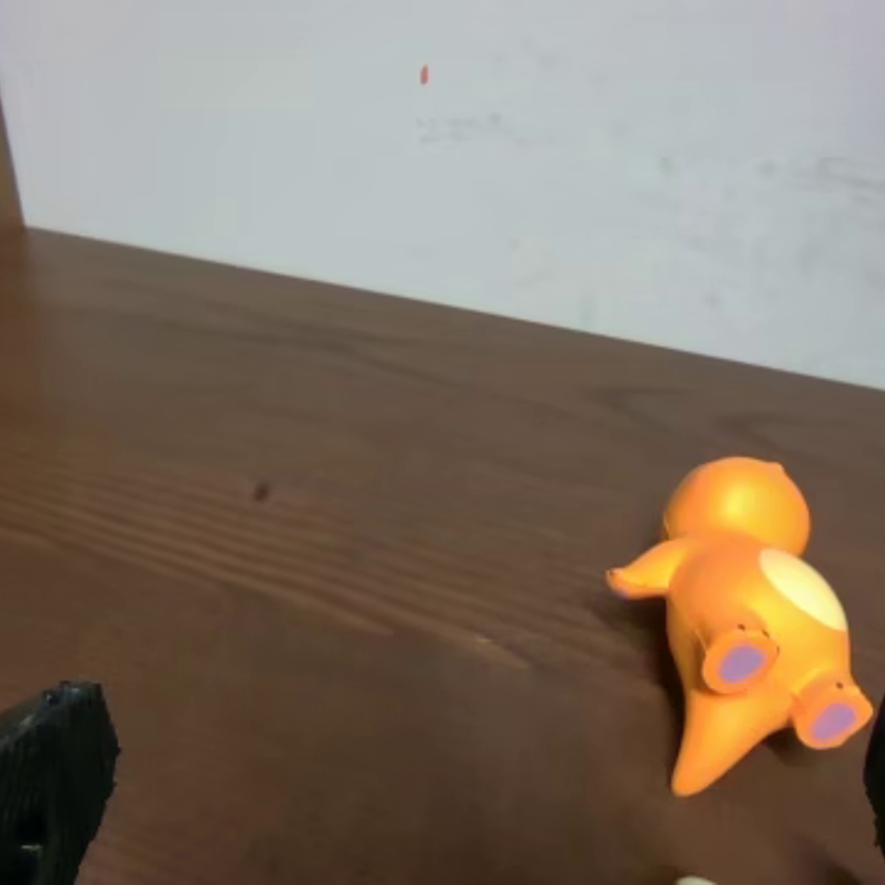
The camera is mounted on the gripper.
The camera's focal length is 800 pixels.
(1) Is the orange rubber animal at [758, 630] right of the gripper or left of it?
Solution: For the orange rubber animal at [758, 630], it's right.
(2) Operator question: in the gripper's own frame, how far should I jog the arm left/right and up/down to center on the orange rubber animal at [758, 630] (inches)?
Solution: Shift 3.6 in right and 3.9 in down.
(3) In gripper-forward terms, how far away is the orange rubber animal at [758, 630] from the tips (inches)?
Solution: Roughly 5.4 in.
